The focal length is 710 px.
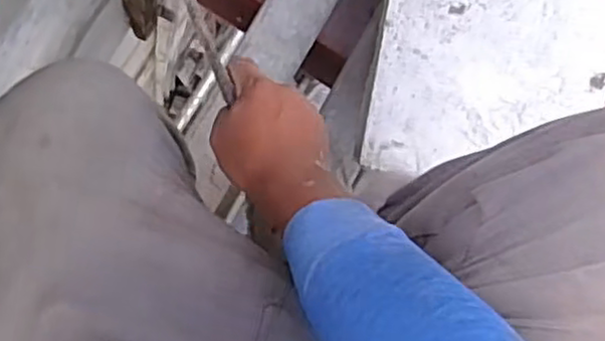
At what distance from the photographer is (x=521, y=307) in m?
0.43

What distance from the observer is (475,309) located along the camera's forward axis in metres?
0.38

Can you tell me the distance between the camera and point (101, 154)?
54.8cm

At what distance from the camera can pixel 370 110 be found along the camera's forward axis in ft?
2.51

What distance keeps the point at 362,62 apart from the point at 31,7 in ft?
1.28

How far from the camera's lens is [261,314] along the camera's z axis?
0.49 metres

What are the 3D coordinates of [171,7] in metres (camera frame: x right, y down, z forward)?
(-0.308, -0.381, 1.620)

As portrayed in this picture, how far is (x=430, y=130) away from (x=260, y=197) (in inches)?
11.88

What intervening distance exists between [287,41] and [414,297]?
512 millimetres

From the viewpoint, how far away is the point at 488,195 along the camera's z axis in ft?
1.50

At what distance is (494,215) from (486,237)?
0.049 ft

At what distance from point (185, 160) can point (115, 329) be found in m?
0.20

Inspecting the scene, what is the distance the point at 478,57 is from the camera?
78.8cm

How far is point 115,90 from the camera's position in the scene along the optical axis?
0.57 metres

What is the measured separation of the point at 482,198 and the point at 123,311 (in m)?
0.26

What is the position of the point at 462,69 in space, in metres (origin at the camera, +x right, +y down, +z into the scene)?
(0.175, -0.112, 0.787)

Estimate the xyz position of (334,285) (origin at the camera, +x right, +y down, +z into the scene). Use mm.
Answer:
(18, 69, 434)

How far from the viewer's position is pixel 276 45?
840mm
